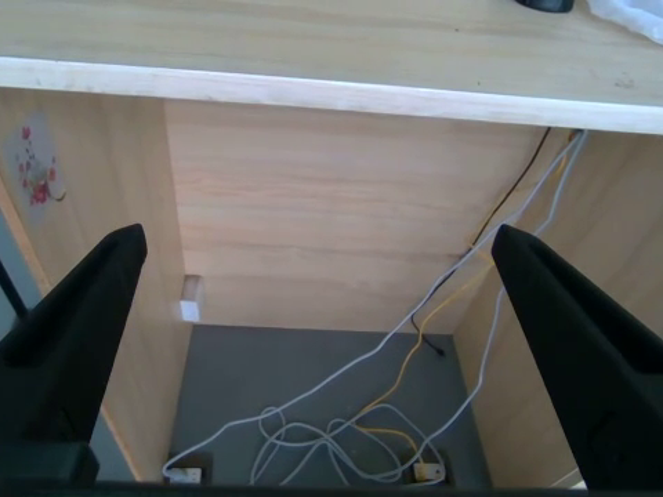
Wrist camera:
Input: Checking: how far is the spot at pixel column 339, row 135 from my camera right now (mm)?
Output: about 843 mm
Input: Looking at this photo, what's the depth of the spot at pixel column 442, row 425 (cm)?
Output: about 111.9 cm
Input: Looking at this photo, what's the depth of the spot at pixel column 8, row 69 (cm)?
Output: about 26.2 cm
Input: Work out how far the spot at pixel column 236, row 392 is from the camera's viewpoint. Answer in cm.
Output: about 110.3 cm
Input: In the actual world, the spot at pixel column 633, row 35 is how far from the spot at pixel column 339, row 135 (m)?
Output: about 0.493 m
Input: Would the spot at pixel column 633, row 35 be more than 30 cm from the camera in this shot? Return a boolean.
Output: true
